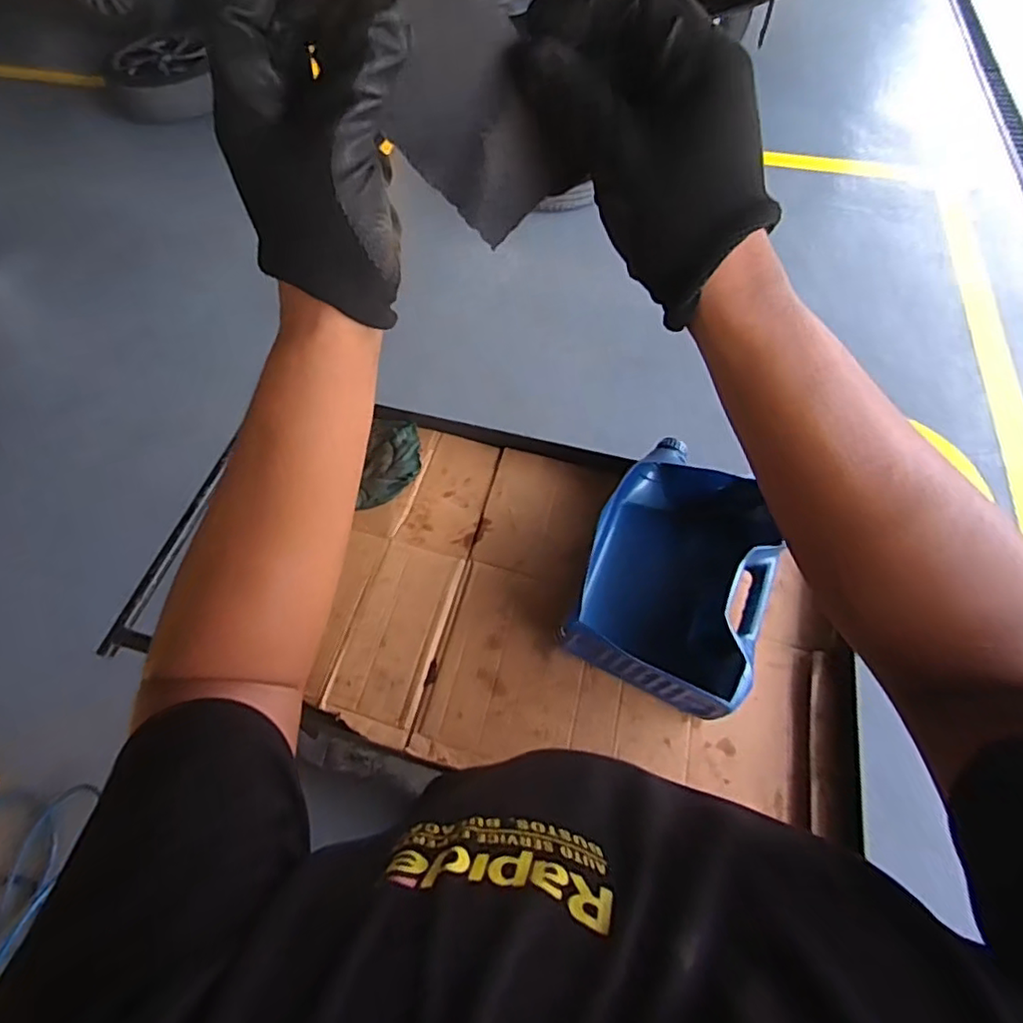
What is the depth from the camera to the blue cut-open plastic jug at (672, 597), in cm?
78.8
